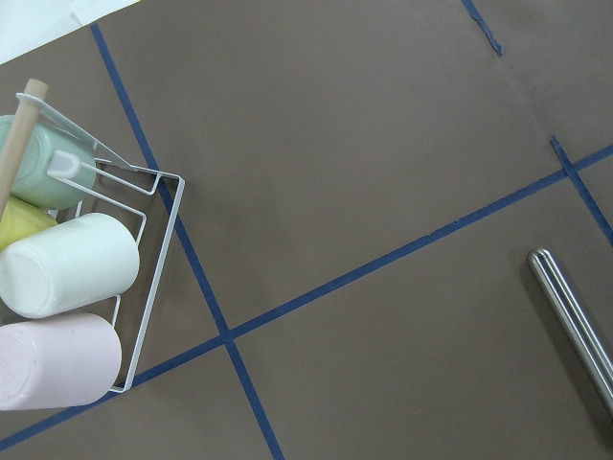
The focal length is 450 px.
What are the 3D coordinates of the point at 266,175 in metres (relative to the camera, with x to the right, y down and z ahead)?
(-0.044, -0.062, 0.484)

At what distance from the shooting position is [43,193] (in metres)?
0.356

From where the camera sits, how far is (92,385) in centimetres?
34.9

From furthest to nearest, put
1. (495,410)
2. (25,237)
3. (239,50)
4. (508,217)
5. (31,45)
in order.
1. (31,45)
2. (239,50)
3. (508,217)
4. (495,410)
5. (25,237)

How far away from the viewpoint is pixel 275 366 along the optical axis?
450 millimetres

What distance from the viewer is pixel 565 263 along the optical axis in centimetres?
45.5

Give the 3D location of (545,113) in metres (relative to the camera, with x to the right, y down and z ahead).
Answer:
(0.258, -0.129, 0.482)

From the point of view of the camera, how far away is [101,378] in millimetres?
355

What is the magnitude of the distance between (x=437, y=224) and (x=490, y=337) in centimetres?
12.5

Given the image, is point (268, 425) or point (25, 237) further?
point (268, 425)

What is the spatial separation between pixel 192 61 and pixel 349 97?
0.185 meters

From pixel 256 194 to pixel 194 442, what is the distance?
259mm

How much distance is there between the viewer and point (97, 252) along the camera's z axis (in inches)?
13.82

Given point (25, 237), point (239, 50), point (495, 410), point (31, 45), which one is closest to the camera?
point (25, 237)

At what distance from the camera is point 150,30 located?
1.705 feet

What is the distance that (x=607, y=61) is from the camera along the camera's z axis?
0.489 meters

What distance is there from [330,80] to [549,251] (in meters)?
0.291

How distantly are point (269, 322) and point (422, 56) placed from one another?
0.338 metres

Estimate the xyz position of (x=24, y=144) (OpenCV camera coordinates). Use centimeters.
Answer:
(-20.3, -6.4, 31.9)

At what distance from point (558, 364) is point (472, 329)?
8.9cm

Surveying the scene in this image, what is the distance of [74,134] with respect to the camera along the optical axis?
37.6cm

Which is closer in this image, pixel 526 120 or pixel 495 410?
pixel 495 410

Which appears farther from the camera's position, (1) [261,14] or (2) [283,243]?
(1) [261,14]
